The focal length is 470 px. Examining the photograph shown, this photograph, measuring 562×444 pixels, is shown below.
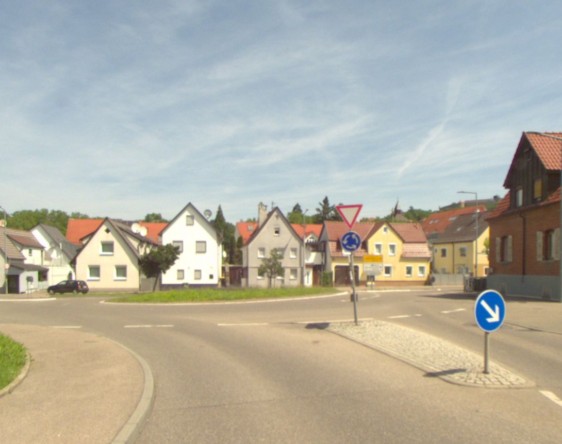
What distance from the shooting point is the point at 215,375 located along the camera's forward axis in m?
7.79

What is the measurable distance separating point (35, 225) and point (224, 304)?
4585 centimetres

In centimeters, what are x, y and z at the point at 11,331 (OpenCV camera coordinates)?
(-809, 335, 1386)

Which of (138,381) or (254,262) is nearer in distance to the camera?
(138,381)

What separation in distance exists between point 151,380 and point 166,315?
11388 millimetres

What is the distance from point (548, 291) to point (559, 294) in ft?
3.25

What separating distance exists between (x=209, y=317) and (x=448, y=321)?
28.7 ft

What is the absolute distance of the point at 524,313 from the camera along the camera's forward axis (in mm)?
17921

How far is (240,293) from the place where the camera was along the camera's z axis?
25918 millimetres

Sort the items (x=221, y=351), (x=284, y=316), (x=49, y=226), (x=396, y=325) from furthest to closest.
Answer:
(x=49, y=226), (x=284, y=316), (x=396, y=325), (x=221, y=351)

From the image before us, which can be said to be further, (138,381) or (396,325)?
(396,325)

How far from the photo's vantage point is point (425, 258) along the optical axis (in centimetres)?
5497

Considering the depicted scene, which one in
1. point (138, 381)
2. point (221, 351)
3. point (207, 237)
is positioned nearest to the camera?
point (138, 381)

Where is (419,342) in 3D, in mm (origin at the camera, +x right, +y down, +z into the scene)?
(3310, 2904, 10895)

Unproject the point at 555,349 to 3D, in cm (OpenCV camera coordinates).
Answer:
(642, 301, 1060)

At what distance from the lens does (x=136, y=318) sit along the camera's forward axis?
699 inches

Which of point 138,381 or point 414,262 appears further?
point 414,262

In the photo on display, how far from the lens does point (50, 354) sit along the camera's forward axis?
31.8 feet

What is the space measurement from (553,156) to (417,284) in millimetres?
32384

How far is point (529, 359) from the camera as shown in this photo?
9182 mm

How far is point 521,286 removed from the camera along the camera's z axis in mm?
25310

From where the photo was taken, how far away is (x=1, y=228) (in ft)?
166

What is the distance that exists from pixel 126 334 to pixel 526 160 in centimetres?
2286
